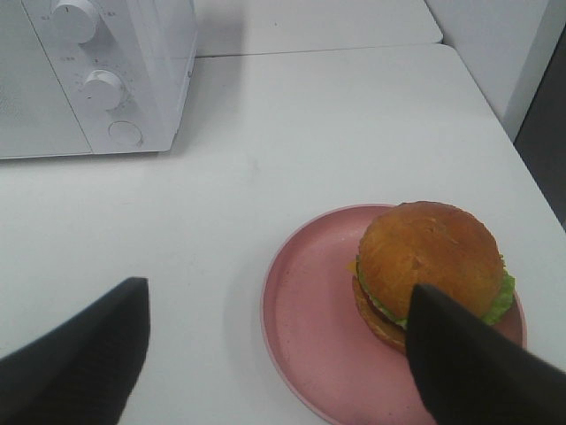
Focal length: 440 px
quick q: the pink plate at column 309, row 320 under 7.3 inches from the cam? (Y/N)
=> N
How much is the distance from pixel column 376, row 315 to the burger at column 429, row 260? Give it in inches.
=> It comes to 2.9 inches.
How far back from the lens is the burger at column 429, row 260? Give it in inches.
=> Depth: 11.9 inches.
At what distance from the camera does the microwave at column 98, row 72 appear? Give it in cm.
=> Its depth is about 44.6 centimeters.
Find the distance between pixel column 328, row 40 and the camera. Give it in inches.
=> 28.2 inches from the camera.
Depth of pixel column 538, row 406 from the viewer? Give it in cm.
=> Somewhere near 6.9 centimeters.
